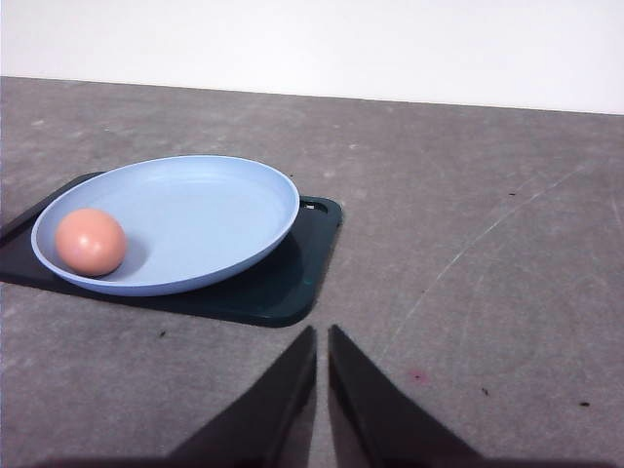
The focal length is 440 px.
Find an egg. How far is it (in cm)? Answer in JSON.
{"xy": [90, 238], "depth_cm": 29.7}
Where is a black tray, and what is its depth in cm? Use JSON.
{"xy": [274, 292], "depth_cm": 30.8}
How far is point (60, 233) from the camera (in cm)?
30.1
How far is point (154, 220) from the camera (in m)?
0.377
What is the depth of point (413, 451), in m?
0.067
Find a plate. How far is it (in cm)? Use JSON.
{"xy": [200, 218], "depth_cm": 38.0}
